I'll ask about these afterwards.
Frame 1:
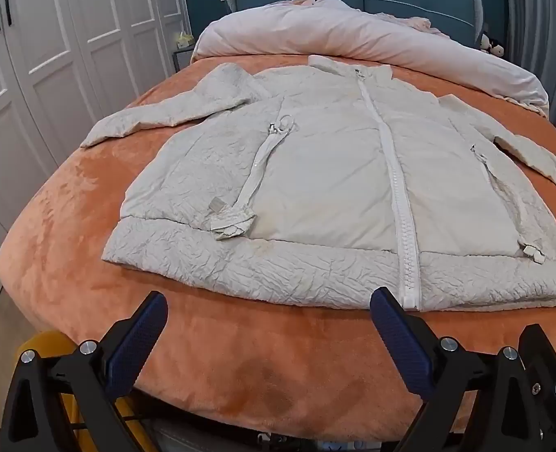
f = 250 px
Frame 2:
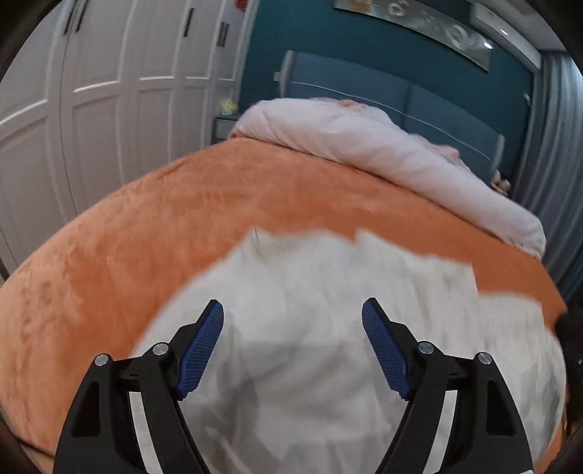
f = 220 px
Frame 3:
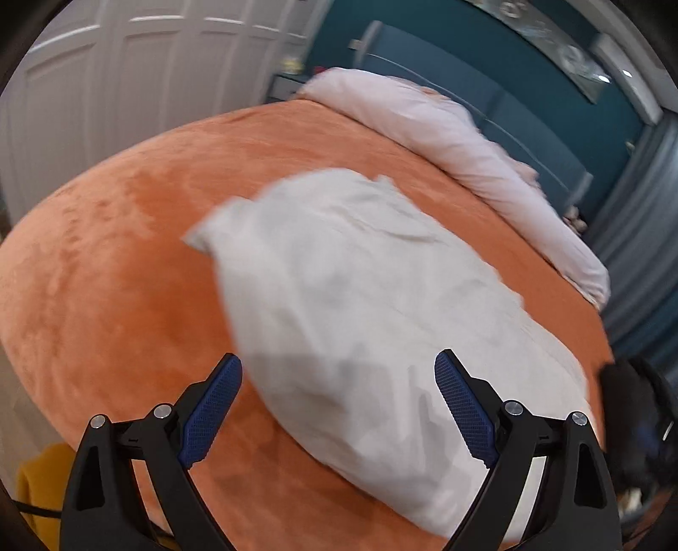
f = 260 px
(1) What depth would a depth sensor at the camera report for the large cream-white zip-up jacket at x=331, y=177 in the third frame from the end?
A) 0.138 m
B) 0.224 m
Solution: B
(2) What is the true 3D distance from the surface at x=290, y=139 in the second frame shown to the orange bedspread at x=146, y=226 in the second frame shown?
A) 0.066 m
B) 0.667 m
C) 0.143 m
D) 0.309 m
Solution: B
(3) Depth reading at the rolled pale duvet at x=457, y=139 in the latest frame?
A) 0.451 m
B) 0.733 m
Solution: B
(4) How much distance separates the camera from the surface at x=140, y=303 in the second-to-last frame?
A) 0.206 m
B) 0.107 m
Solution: A
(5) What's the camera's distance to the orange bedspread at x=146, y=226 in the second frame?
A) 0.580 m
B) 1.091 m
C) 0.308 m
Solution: C
